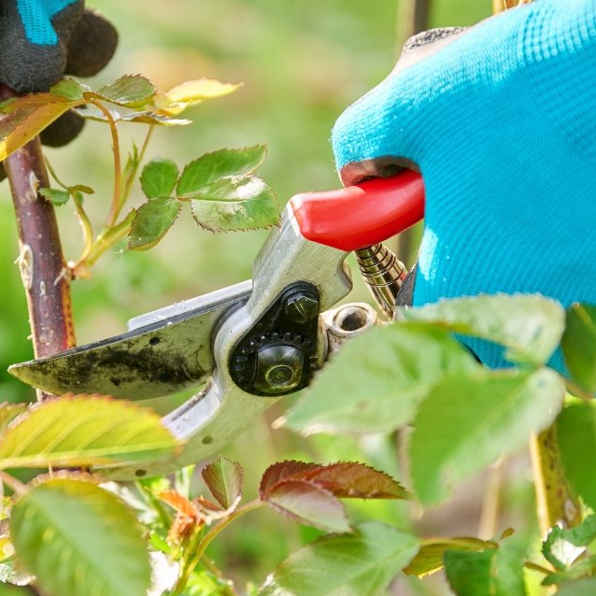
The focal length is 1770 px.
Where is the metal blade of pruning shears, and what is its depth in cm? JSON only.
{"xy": [140, 353], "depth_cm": 45.4}
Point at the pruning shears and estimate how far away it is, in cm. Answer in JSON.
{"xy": [266, 320], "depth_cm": 44.7}
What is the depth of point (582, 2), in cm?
42.1
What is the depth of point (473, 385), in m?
0.340
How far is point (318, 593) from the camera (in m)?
0.383
